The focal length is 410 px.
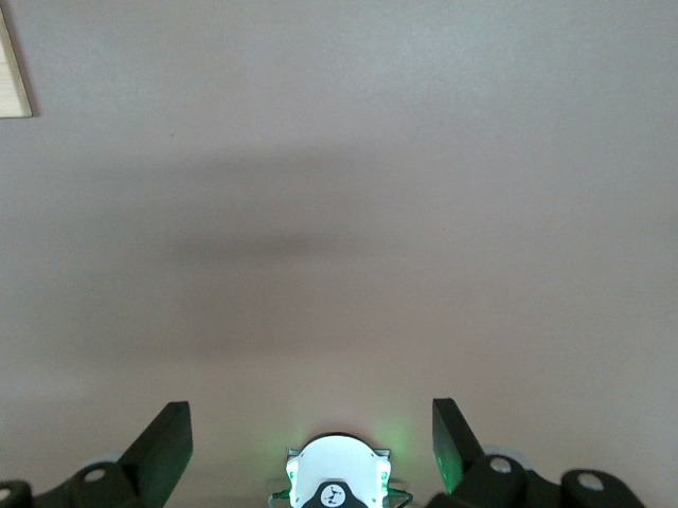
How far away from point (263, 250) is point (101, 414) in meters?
0.45

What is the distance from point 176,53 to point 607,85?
21.19 inches

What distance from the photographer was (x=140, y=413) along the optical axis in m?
0.72

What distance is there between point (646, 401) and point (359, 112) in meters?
0.66

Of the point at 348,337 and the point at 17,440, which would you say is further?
the point at 17,440

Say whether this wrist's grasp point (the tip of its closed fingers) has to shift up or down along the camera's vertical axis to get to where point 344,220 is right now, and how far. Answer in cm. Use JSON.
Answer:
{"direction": "up", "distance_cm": 10.9}

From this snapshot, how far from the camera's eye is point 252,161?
554mm

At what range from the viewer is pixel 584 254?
584mm

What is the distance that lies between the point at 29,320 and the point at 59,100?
359 mm

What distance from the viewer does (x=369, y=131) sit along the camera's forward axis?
53.5 cm

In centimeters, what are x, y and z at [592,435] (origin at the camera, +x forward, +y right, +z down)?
(69.9, 43.3, 31.0)

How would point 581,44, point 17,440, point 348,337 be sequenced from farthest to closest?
point 17,440 → point 348,337 → point 581,44

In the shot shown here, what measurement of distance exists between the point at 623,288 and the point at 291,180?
1.669 ft

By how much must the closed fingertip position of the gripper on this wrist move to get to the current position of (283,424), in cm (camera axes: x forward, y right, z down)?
(55.3, -9.1, 23.8)

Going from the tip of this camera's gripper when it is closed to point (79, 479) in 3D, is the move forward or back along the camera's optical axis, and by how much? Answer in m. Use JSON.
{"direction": "back", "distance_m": 0.062}

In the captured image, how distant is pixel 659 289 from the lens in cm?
59.8

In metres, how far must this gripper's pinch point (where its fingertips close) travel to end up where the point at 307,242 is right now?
0.44

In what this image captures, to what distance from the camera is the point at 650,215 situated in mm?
559

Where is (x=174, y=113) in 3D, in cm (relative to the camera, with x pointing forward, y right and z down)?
(53.5, -22.0, -18.7)

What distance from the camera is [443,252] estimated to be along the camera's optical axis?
591 millimetres

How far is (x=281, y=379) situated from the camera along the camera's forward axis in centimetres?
68.1

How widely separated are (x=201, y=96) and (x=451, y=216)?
0.37m

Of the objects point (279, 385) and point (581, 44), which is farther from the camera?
point (279, 385)

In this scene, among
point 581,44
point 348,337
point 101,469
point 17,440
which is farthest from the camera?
point 17,440

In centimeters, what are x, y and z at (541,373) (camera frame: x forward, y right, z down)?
(65.9, 32.4, 19.0)

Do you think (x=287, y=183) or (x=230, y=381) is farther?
(x=230, y=381)

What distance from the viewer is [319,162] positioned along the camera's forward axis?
1.810 ft
